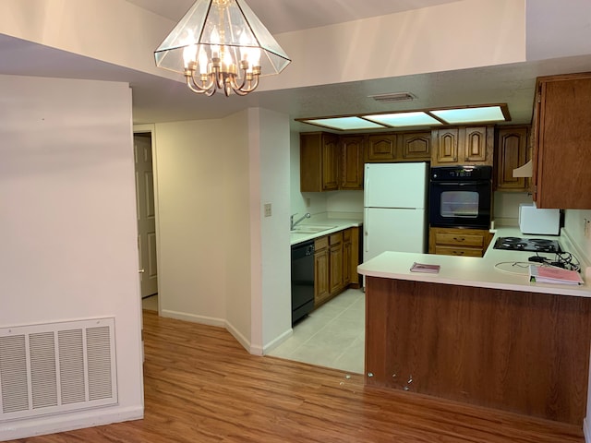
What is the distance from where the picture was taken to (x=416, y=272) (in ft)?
9.72

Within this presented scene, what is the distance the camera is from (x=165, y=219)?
4.71 m

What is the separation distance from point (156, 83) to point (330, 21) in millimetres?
1130

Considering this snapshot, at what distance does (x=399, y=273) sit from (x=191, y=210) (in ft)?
7.96

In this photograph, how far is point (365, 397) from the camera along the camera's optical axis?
3053mm

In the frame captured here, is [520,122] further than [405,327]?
Yes

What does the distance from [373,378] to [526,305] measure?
118 centimetres

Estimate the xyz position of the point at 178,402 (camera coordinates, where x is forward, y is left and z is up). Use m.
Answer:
(2.98, 0.80, -1.24)

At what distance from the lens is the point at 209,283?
4527 millimetres

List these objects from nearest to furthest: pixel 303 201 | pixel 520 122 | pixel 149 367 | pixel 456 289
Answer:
1. pixel 456 289
2. pixel 149 367
3. pixel 520 122
4. pixel 303 201

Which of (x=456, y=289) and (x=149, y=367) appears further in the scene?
(x=149, y=367)

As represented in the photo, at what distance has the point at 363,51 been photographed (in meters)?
2.54

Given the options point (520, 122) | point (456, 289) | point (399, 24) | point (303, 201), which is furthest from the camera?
point (303, 201)

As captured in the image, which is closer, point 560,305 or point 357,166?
point 560,305

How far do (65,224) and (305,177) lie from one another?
11.5 ft

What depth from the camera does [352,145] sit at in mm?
5863

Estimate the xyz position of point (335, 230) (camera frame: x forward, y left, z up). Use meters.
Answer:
(5.28, -0.49, -0.11)

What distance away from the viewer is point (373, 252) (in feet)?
18.1

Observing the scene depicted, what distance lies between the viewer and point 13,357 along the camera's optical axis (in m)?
2.54

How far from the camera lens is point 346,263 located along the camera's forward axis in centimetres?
571

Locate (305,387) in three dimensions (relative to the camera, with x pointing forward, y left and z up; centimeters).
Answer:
(320, -7, -122)

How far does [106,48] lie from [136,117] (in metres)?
1.99

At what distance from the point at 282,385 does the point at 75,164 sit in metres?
2.07
